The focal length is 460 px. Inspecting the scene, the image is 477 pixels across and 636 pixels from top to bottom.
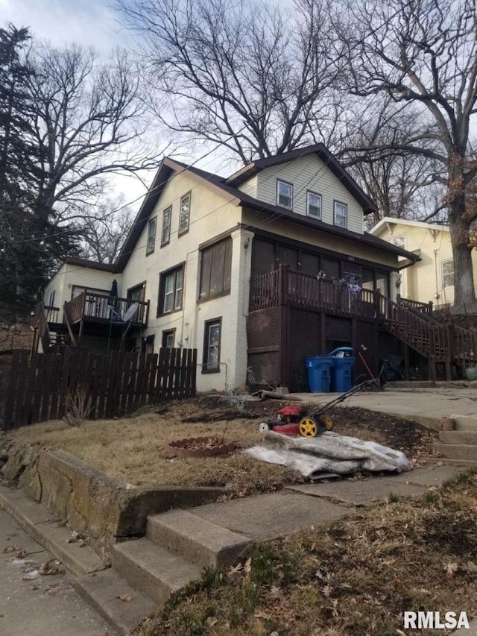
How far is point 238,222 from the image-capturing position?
48.2ft

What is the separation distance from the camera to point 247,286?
14422 millimetres

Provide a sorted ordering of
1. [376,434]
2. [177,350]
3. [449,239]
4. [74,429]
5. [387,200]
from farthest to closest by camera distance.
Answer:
[387,200] → [449,239] → [177,350] → [74,429] → [376,434]

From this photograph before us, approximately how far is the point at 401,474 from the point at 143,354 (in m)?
7.43

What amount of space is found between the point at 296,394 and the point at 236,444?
240 inches

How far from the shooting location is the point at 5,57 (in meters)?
26.7

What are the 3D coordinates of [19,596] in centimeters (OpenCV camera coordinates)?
(-152, 194, 323)

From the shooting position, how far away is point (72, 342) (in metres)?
19.2

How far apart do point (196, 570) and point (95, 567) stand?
3.50 feet

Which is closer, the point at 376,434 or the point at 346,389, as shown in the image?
the point at 376,434

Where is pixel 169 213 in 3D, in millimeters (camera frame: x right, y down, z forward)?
(-2866, -4338, 19328)

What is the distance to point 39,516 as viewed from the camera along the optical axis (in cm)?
493

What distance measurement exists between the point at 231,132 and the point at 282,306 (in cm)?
1796

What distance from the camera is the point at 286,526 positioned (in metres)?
3.27

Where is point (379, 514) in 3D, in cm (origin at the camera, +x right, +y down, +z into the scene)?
(103, 143, 339)

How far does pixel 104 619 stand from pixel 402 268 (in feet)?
66.0

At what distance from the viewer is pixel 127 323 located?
1875 centimetres

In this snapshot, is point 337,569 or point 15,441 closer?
point 337,569

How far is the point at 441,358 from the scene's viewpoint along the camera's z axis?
14.2 m

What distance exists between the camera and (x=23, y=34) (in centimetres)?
2717

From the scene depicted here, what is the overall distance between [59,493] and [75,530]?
776 mm

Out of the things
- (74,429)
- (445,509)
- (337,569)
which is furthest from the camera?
(74,429)

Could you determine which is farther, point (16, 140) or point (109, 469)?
point (16, 140)
